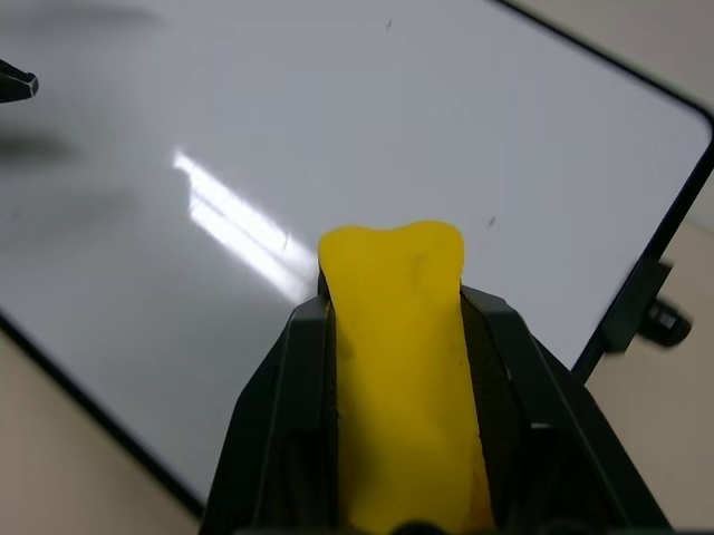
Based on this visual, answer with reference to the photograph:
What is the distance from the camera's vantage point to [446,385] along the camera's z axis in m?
0.09

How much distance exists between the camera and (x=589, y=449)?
6.0 centimetres

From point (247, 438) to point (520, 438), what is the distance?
0.04 m

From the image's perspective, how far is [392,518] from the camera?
79 millimetres

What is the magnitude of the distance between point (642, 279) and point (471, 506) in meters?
0.08

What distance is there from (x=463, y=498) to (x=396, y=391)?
0.02m

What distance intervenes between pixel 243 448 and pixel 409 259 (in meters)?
0.06

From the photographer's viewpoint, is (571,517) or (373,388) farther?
(373,388)

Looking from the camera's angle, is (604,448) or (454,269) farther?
(454,269)

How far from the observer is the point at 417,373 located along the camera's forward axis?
8.8 centimetres

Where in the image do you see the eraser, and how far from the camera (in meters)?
[402, 336], 0.093 meters

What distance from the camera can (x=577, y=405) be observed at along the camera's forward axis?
0.214 ft

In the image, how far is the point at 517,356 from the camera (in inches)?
2.80

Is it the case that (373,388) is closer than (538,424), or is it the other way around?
(538,424)

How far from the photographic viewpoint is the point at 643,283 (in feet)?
0.38

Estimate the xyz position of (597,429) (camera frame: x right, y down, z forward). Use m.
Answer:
(0.035, 0.023, 0.063)

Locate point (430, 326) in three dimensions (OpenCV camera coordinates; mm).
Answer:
(17, 13, 94)

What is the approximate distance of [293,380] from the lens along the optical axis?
0.223 ft
